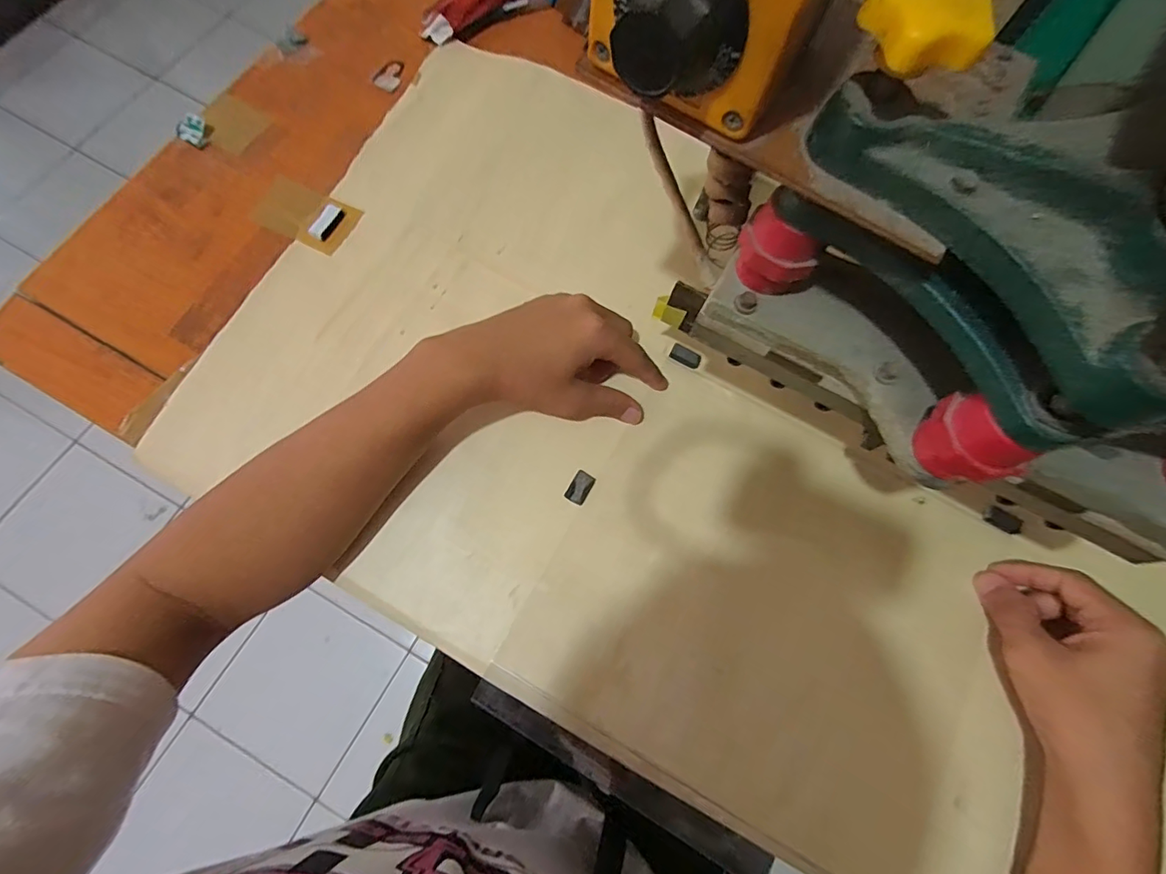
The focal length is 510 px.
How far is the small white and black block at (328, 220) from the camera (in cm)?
41.8
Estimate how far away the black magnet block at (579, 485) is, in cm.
36.6
